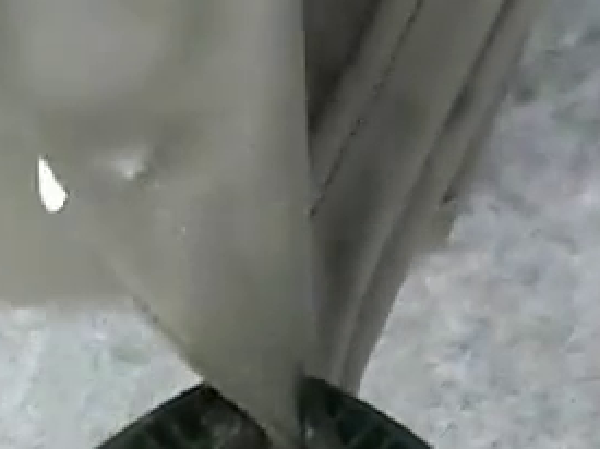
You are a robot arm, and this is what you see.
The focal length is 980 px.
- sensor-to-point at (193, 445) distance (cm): 11.6
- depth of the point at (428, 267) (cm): 18.7
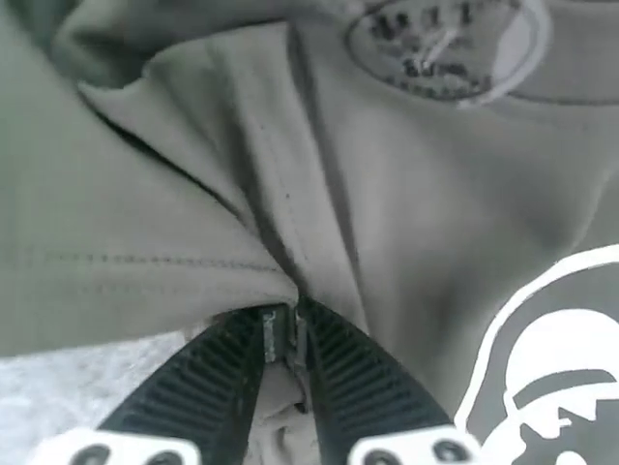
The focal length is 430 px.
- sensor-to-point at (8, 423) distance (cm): 15.5
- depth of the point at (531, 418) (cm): 13.8
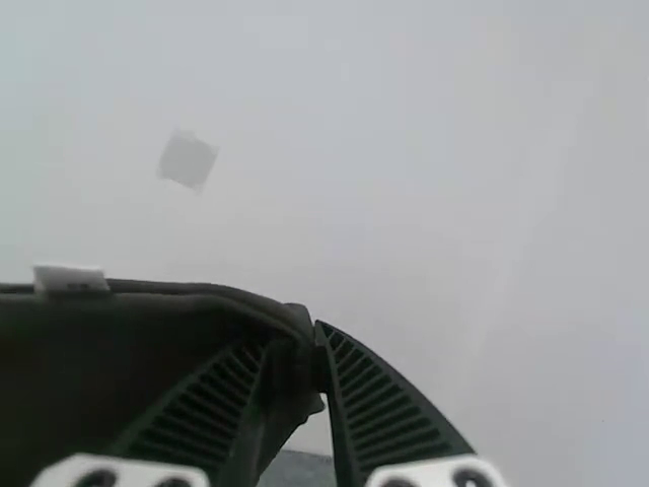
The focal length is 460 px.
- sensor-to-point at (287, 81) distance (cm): 58.2
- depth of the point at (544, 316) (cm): 69.4
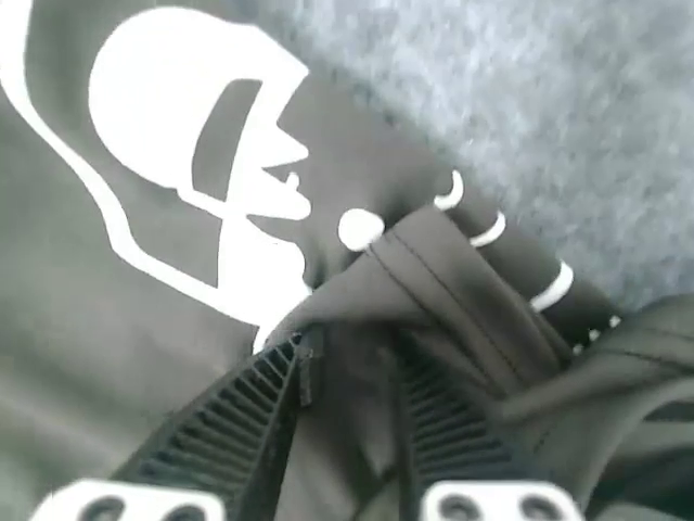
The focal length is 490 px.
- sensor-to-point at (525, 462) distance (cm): 8.4
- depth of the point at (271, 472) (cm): 9.7
